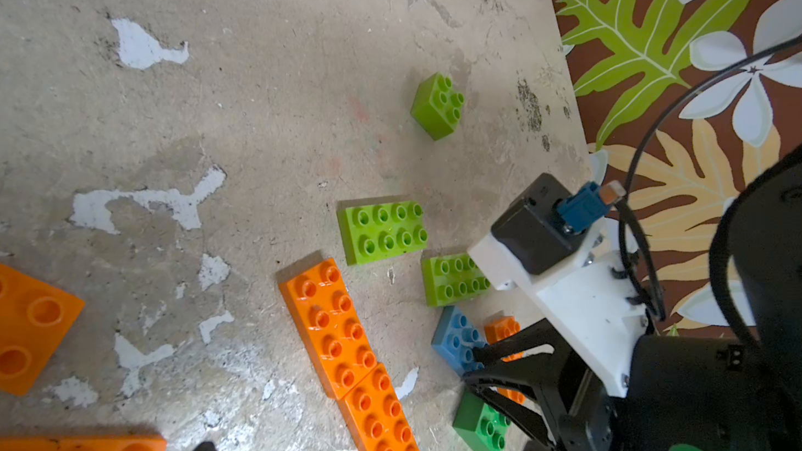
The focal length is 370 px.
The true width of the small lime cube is 0.04 metres.
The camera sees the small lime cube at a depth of 0.27 metres.
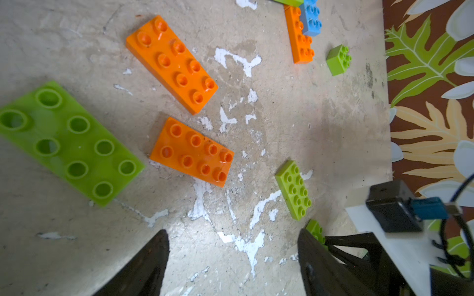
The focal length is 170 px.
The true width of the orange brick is 0.03 metres.
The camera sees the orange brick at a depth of 0.13 metres.
